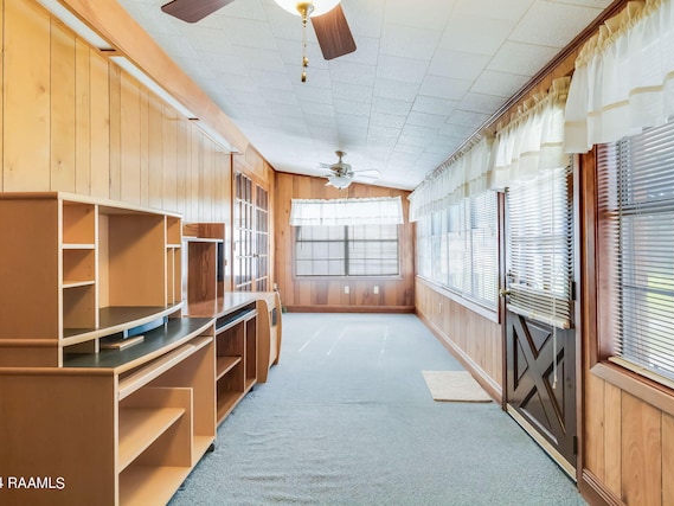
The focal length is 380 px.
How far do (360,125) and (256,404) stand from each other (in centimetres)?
269

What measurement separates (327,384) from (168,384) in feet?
4.87

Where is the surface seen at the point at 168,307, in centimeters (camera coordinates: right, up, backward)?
(-93, -30, -210)

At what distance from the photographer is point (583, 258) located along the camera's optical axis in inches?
75.1

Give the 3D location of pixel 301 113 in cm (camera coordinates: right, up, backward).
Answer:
(-35, 137, -371)

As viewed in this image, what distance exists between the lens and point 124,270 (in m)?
2.17

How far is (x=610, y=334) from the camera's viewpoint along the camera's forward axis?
181 centimetres

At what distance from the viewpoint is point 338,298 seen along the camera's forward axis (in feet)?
23.7

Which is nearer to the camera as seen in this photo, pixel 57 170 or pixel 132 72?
pixel 57 170

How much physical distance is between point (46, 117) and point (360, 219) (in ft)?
18.6

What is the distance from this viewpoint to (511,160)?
2463 mm

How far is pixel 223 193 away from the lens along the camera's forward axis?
4304 mm

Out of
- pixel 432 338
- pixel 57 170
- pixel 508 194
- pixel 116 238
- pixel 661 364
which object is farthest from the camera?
pixel 432 338

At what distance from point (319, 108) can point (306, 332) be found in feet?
10.6

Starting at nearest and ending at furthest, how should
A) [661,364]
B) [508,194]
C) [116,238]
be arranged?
[661,364], [116,238], [508,194]

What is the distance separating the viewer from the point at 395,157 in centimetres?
470

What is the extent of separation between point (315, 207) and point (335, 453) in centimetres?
535

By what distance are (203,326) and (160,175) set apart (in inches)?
52.9

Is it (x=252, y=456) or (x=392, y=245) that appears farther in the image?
(x=392, y=245)

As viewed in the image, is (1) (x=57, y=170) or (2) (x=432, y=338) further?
(2) (x=432, y=338)

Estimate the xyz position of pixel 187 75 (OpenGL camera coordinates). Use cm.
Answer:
(-122, 146, -311)

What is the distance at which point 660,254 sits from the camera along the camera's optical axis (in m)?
1.52

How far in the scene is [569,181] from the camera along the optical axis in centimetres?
209
